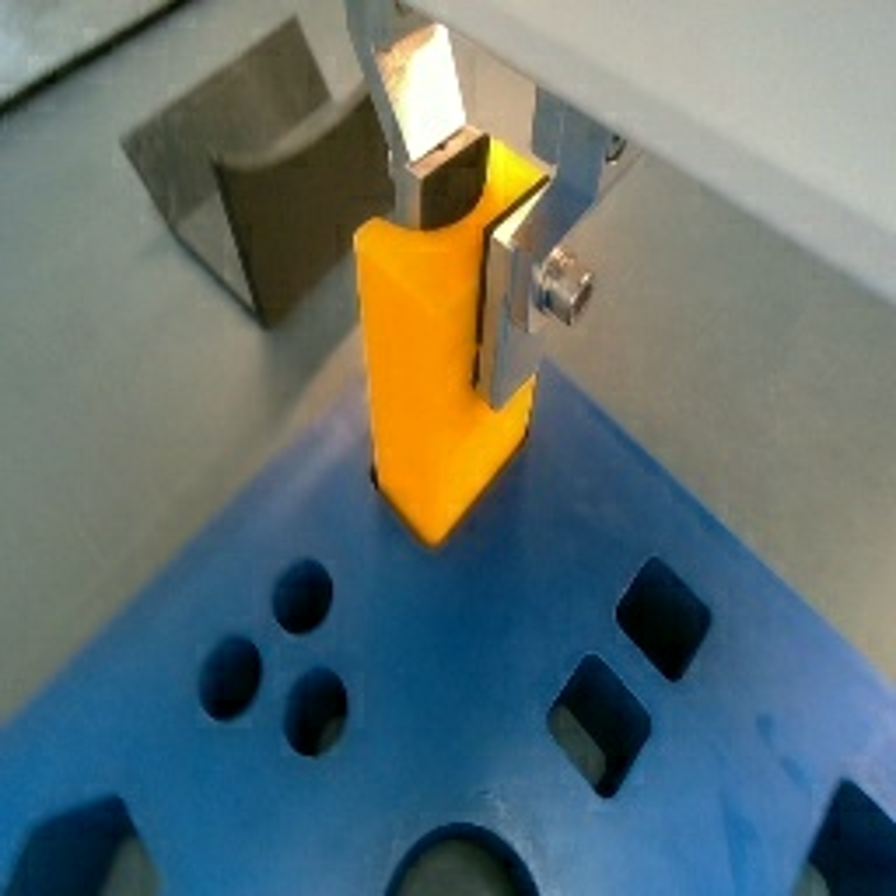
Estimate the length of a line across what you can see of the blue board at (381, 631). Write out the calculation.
Real span: about 21.8 cm
Opposite edges: (106, 631), (831, 631)
Apparent span = 831 - 106 = 725 px
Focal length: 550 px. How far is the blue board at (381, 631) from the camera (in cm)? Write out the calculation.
Distance from the camera = focal length * real span / apparent span = 550 * 21.8 / 725 = 16.5 cm
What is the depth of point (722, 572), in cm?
17.1
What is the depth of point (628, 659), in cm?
16.0
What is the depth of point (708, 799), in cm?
14.5
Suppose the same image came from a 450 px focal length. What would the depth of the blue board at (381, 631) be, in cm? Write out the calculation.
Distance from the camera = focal length * real span / apparent span = 450 * 21.8 / 725 = 13.5 cm
